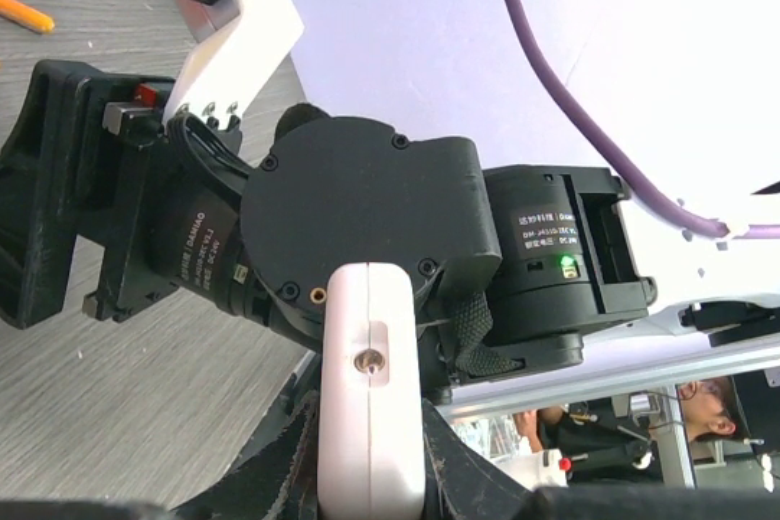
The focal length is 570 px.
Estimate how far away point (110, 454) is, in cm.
30.9
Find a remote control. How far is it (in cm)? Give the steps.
Pixel: (374, 404)
Edges: (317, 458), (424, 458)
Span in pixels = 424 − 317 = 107 px
Real span ≈ 1.6 cm
Distance = focal length × real span ÷ span in pixels = 570 × 1.6 ÷ 107 = 8.5 cm
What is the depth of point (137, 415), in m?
0.334
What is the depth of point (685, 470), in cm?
98.1
